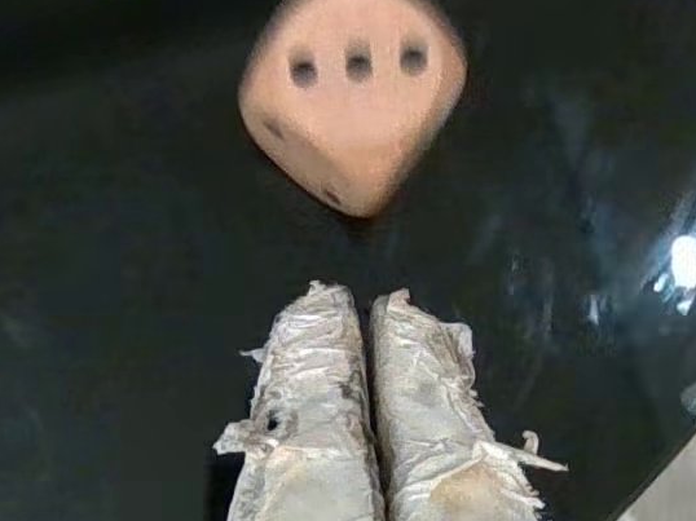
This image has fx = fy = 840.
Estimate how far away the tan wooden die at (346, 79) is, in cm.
23.6
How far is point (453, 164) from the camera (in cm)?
27.8
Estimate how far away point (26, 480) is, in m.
0.267
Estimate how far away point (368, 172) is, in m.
0.232
